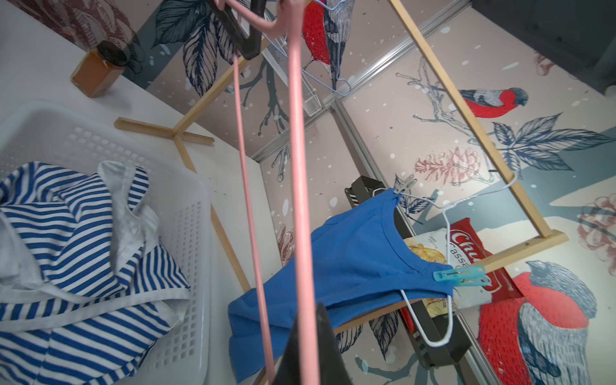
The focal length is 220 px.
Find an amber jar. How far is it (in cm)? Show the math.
Location: (99, 70)
Opposite edges: (80, 90), (118, 47)
Size in the image = sqrt((118 - 80)**2 + (90 - 47)**2) = 57 px
True size ~ 11.1 cm
Distance = focal length * true size / size in the image = 220 * 11.1 / 57 = 42.8 cm
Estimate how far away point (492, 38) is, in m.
0.664
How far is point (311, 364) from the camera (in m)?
0.063
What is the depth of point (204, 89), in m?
0.705
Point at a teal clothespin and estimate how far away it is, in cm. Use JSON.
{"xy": [469, 276], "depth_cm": 26.3}
